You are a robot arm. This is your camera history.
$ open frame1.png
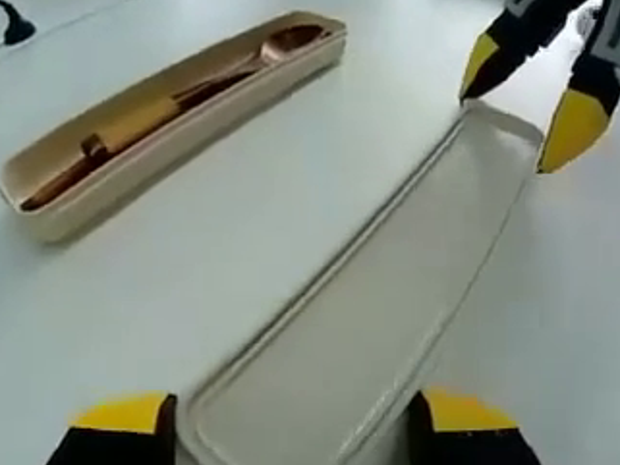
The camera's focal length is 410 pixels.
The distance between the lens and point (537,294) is 0.156 meters.
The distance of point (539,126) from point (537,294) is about 0.143 meters.
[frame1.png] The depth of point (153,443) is 0.081 meters.
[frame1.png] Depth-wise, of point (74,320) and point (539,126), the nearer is point (74,320).
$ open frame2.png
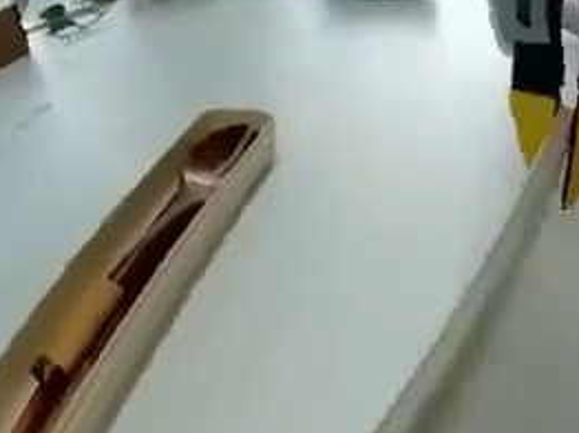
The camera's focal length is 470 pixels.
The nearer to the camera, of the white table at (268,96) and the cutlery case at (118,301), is the cutlery case.
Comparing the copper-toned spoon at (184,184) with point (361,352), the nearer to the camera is point (361,352).
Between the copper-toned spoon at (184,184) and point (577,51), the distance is 0.424 meters.
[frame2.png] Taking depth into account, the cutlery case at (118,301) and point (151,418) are 0.054 meters apart.
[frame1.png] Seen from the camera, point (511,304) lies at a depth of 0.153 meters.
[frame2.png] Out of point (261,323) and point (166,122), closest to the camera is point (261,323).
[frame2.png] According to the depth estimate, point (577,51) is 0.405 meters from the camera.
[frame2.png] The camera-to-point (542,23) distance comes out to 0.163 meters.
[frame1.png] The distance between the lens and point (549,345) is 0.140 meters.
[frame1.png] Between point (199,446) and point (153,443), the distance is 0.030 meters.
